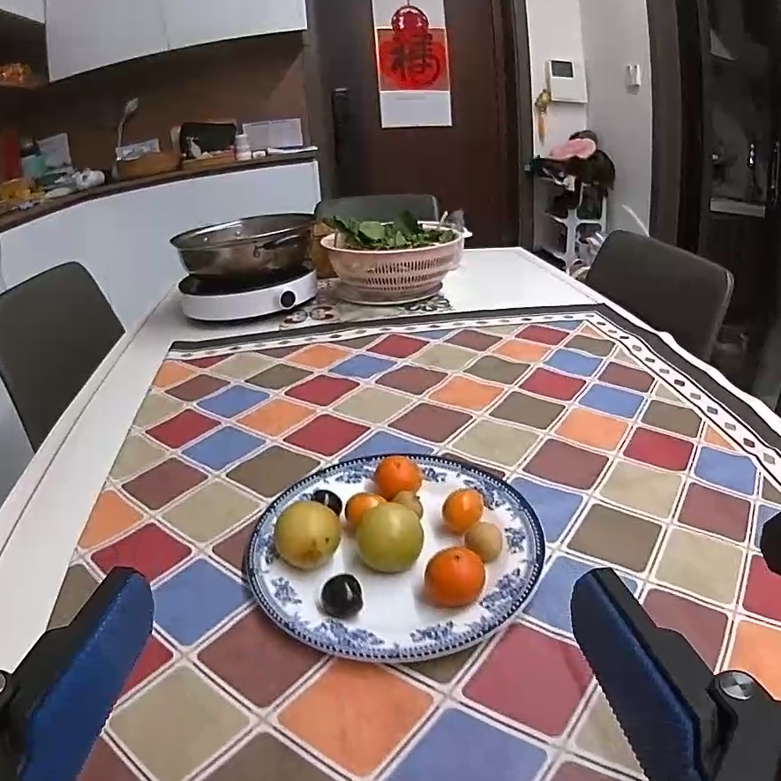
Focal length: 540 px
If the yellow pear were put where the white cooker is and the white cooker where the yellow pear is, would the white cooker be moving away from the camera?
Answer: No.
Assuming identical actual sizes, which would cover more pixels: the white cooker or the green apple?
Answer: The green apple.
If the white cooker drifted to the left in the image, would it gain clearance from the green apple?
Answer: Yes.
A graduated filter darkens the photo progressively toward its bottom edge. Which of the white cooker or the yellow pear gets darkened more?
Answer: The yellow pear.
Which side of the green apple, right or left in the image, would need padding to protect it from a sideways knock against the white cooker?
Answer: Left.
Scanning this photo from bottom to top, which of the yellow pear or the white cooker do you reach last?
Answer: The white cooker.
